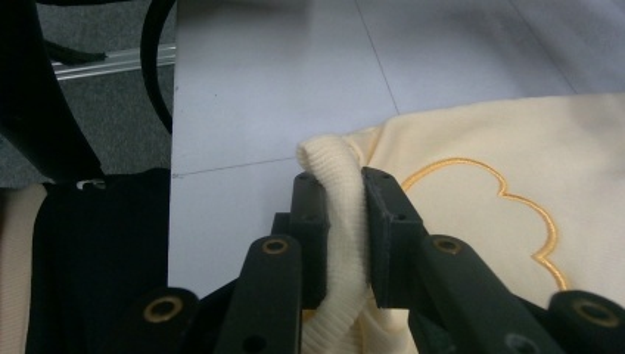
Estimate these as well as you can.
<question>Does the ribbed cuff at (339,221) lie beyond 7 inches of the camera? (Y/N)</question>
<answer>N.</answer>
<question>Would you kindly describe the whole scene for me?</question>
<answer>A black gripper is pinching the ribbed edge of a cream-coloured cloth item that lies on a pale tabletop. The cloth has a golden scalloped outline stitched on it. To the left of the table there are dark fabric, black cable-like shapes and a grey floor.</answer>
<question>which is nearer, point (588,173) or point (348,297)
Reply in plain English.</question>
<answer>Looking at point (588,173) and point (348,297), the camera sits closer to point (348,297).</answer>
<question>How far away from the viewer does point (177,99) sit, in inches? Reply in plain English.</question>
<answer>Looking through the camera, point (177,99) is about 6.3 inches away.</answer>
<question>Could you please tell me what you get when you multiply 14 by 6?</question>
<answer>Multiplying 14 by 6 gives 84.</answer>
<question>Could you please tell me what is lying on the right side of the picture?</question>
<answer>It is a piece of pale cream-yellow fabric with a curvy golden outline stitched on it.</answer>
